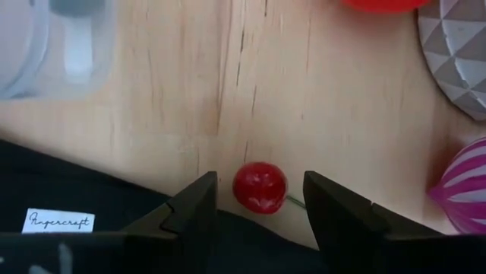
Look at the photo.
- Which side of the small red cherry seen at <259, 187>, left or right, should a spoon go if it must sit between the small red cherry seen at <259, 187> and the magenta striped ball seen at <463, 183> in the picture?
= right
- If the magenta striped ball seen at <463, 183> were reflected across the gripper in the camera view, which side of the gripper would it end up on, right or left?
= left
